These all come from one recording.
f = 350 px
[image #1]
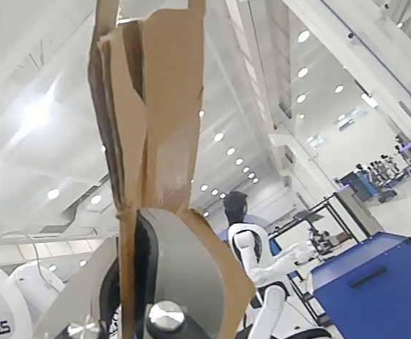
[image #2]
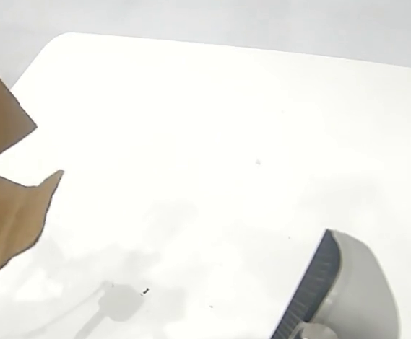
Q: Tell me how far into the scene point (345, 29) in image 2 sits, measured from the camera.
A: 156 cm
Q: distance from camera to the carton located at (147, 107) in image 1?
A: 12 cm
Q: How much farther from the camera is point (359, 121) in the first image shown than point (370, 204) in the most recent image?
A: 716 cm
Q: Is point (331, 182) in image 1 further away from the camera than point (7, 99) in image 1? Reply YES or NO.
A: YES
